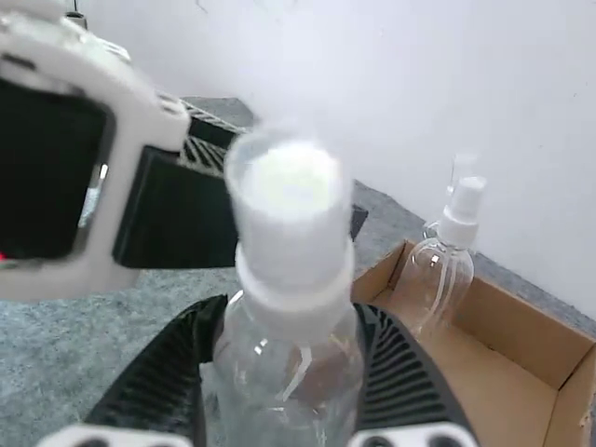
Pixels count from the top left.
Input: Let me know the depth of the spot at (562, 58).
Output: Approx. 395 mm.
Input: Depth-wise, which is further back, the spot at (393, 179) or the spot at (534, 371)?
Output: The spot at (393, 179).
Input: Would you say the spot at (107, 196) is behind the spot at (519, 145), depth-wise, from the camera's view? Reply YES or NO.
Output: NO.
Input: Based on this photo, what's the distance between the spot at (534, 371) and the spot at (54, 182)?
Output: Approx. 360 mm.
